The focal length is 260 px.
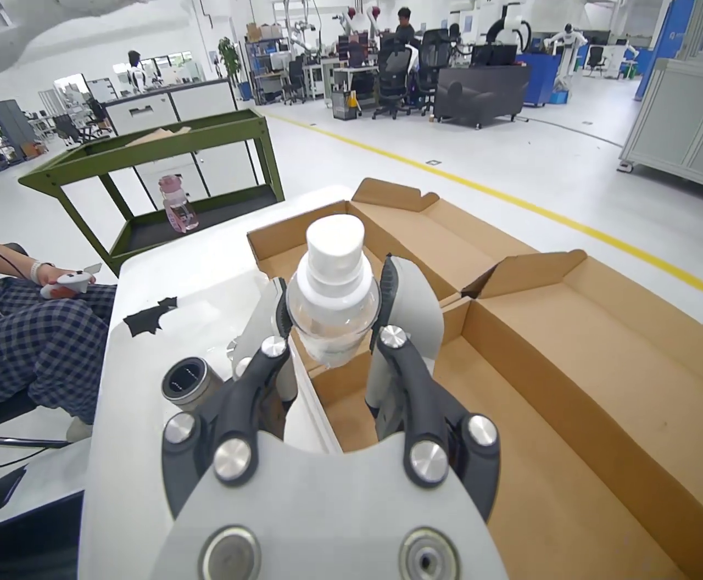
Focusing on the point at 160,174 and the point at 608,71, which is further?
the point at 608,71

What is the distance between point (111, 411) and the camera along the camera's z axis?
266 millimetres

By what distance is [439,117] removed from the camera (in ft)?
10.920

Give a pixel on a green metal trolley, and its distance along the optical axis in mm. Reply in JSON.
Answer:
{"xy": [165, 145], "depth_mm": 738}

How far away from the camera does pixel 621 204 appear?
155.2 cm

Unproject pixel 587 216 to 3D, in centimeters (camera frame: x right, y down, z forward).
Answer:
(151.0, -38.1, 150.0)

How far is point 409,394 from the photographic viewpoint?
72mm

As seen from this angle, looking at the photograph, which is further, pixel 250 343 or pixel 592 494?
pixel 592 494

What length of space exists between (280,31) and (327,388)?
6901 mm

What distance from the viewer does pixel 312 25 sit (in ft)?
15.850

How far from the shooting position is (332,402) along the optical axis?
30.4 cm

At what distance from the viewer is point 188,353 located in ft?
1.229

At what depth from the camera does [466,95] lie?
2.887m

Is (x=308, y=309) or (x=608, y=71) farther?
(x=608, y=71)

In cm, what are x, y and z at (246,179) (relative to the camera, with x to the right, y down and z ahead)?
(-72.6, -75.9, 198.9)

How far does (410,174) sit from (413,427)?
8.028ft

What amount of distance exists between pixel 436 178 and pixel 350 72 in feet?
9.006

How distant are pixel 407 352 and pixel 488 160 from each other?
2.773m
